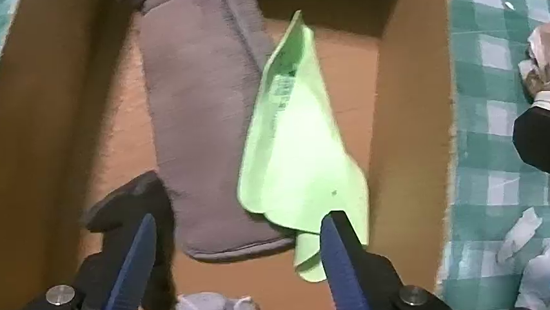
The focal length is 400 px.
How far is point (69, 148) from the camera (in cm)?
27.8
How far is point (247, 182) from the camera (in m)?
0.236
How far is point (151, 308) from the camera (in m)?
0.229
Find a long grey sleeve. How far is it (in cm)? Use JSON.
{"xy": [202, 101], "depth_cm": 23.7}
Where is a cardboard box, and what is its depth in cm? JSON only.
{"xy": [12, 94], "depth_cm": 19.7}
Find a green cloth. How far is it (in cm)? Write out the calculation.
Location: (296, 146)
Opposite edges: (239, 171), (341, 134)
Size in the image = sqrt((341 - 239)^2 + (171 - 134)^2) = 109 px
Physical size: about 7.0 cm
Distance = focal length * physical size / size in the image = 400 * 7.0 / 109 = 25.7 cm
